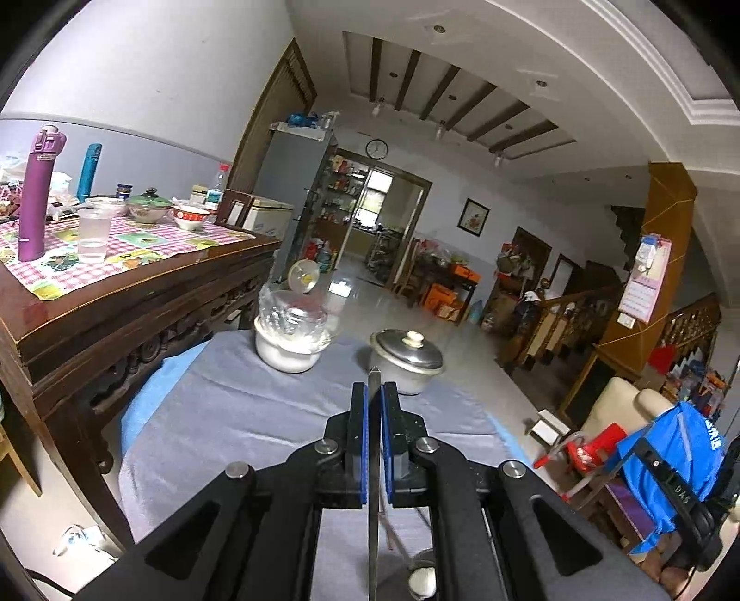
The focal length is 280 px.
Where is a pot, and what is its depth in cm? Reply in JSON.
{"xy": [407, 359], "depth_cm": 68.7}
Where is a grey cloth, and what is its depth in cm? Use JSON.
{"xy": [230, 409], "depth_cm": 44.2}
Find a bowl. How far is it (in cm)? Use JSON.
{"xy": [191, 217], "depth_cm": 65.2}
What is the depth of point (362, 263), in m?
5.233
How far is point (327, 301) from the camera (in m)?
3.193
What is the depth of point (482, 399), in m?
2.231
